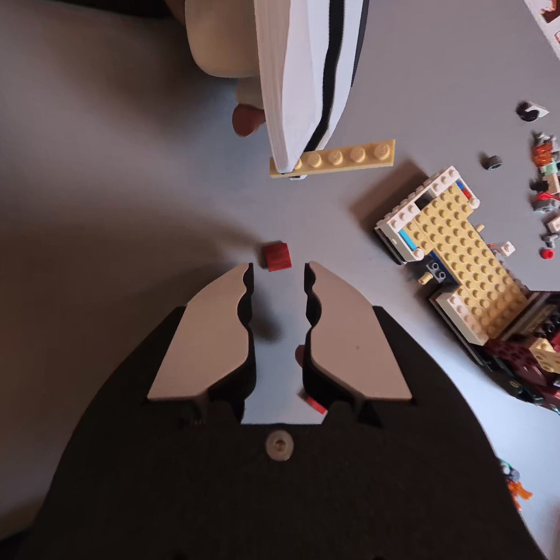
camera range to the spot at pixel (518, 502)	18 cm.
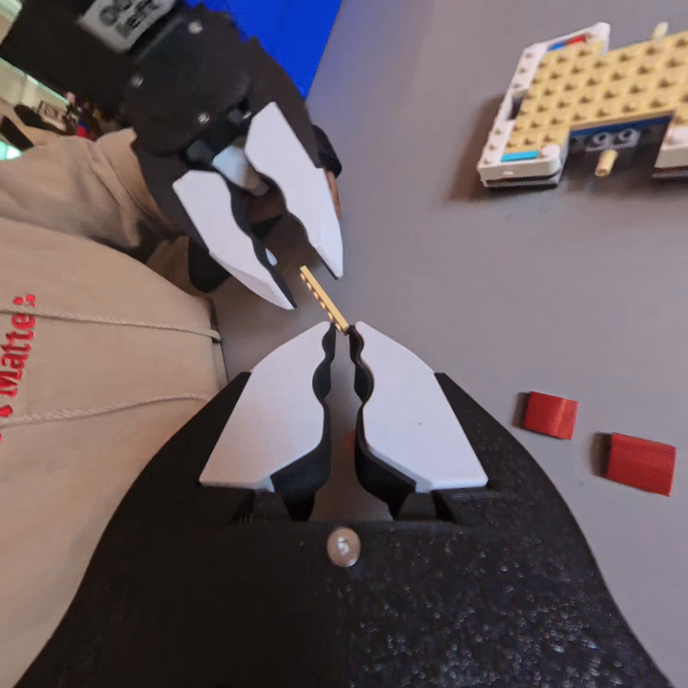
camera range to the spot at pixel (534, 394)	13 cm.
